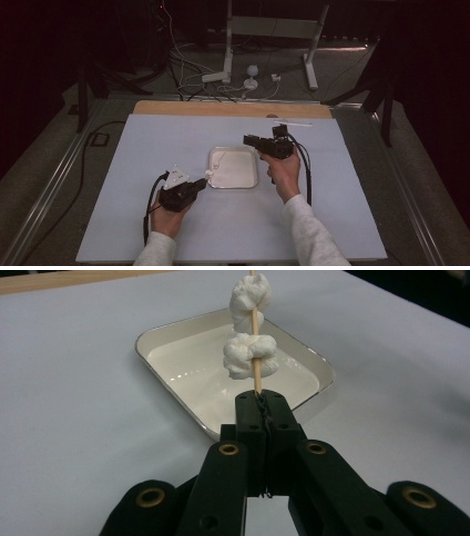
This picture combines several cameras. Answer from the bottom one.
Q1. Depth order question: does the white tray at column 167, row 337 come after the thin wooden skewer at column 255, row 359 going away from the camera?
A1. yep

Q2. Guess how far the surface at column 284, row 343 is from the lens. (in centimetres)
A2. ~27 centimetres

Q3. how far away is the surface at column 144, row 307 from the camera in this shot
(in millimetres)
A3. ~294 millimetres

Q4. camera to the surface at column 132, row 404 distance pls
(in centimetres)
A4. ~20 centimetres

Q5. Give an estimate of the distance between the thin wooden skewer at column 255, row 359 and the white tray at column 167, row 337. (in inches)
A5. ~6 inches

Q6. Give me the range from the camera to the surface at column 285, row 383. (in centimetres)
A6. ~24 centimetres

